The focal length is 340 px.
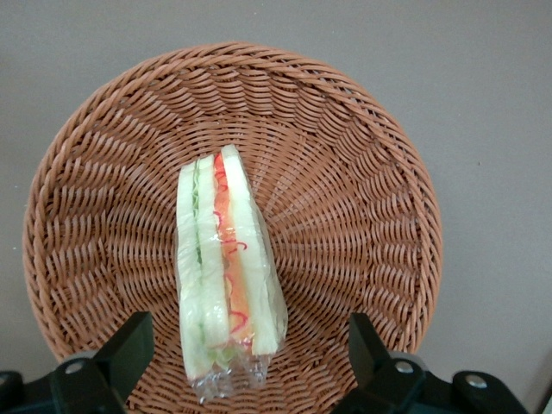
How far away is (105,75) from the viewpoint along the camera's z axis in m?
0.273

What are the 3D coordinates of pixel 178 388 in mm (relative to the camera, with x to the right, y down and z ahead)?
(-81, 143, 268)

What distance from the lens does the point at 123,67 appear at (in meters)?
0.273

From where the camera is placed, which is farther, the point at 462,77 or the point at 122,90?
the point at 462,77

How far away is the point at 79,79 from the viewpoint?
273mm

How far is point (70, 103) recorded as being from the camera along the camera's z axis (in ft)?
0.902

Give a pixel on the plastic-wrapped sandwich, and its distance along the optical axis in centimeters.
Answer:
[227, 276], 18.4 centimeters

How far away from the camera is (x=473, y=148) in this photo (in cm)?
28.5

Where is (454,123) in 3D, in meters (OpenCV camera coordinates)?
(0.150, -0.075, 0.282)

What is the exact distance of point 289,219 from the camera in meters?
0.270

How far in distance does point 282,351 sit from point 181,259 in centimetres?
13.9

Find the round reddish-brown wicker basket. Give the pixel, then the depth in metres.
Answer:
(345, 172), 0.274 metres

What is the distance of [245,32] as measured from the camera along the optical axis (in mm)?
273

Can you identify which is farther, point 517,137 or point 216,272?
point 517,137

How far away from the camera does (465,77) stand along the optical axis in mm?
279

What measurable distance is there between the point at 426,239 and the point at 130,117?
22.4cm

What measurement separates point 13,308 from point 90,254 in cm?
10.0

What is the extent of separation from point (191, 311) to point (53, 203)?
0.455ft

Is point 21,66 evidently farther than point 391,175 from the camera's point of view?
Yes
